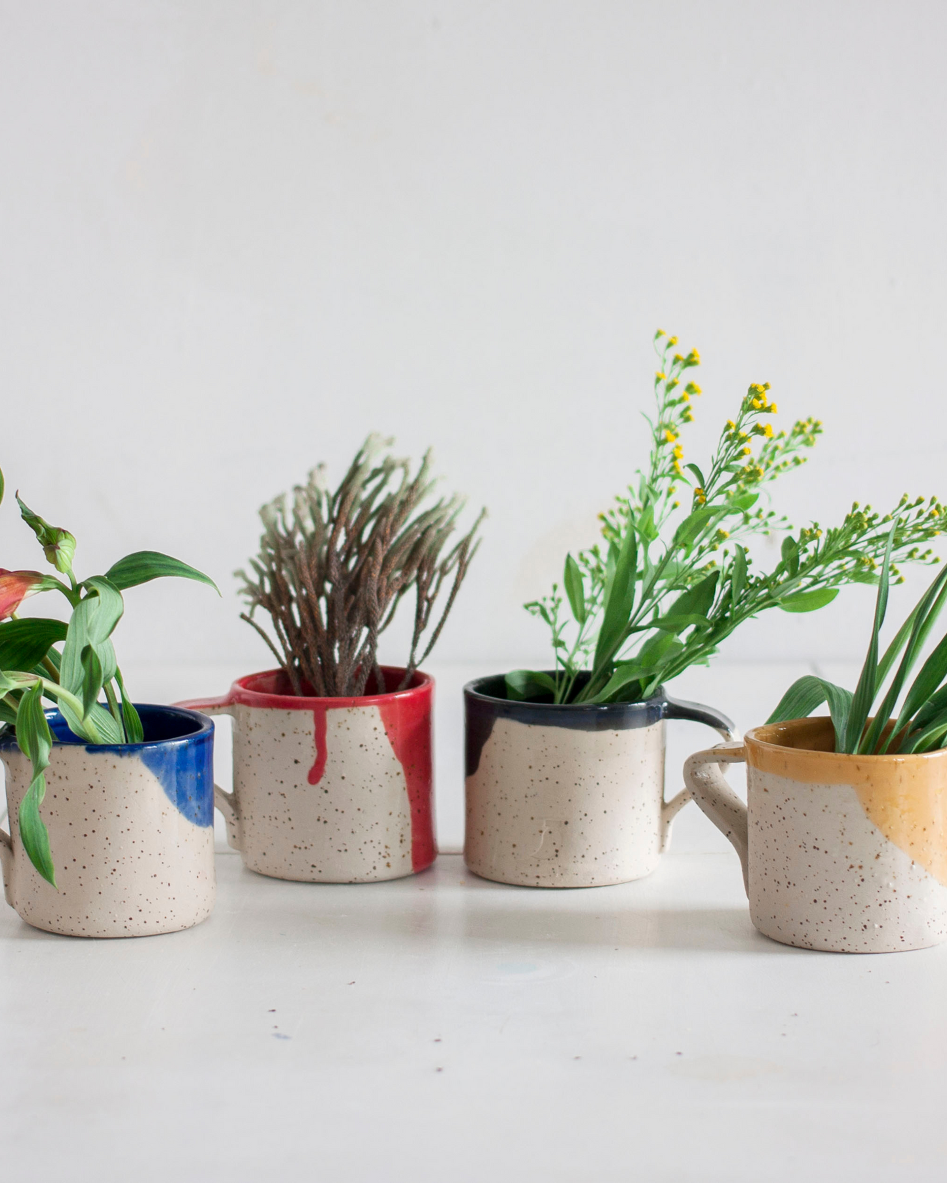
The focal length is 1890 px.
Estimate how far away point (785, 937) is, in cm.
76.0
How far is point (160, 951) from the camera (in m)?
0.758
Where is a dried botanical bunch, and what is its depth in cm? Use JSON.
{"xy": [356, 570], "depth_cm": 82.4}
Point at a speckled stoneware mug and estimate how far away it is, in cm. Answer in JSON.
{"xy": [568, 787], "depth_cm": 80.3}
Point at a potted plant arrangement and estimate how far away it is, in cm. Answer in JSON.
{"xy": [336, 680], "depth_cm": 82.4}
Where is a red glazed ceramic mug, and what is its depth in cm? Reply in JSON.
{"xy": [328, 780], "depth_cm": 80.9}
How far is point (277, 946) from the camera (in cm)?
76.4
